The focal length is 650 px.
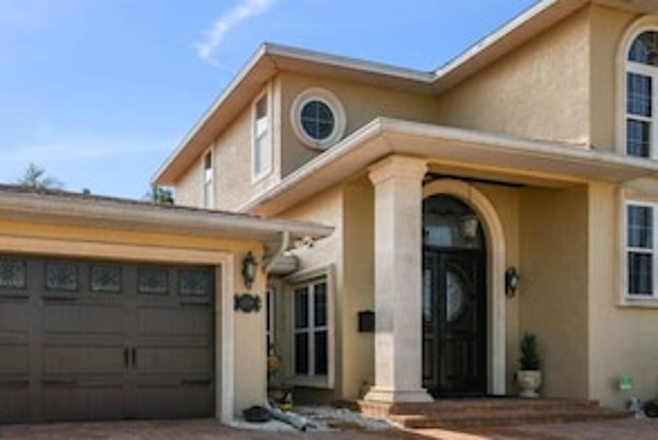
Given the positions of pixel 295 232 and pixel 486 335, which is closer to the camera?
pixel 295 232

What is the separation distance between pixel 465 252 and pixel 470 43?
13.0 feet

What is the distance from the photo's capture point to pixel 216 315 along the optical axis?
9.16 meters

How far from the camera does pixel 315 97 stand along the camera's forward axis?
12879mm

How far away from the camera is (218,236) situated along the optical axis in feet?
30.0

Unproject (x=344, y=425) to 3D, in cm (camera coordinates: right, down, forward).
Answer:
(19, 278, 869)

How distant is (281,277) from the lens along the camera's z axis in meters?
12.5

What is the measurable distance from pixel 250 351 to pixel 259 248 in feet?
4.95

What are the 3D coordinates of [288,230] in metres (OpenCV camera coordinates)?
(-0.61, 0.17, 9.21)

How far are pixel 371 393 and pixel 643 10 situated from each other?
7.83m

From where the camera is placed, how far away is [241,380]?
356 inches

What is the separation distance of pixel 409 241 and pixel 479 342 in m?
3.26

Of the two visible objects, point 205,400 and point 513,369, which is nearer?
point 205,400

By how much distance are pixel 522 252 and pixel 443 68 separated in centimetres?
394

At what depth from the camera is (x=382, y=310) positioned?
32.2 feet

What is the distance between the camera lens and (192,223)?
867cm

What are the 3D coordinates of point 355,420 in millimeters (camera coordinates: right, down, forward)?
(347, 2825, 9038)

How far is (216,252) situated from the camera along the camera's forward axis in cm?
916

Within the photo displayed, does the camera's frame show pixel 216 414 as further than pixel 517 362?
No

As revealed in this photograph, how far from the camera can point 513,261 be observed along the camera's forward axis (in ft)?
40.5

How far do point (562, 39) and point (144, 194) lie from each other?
69.1 feet
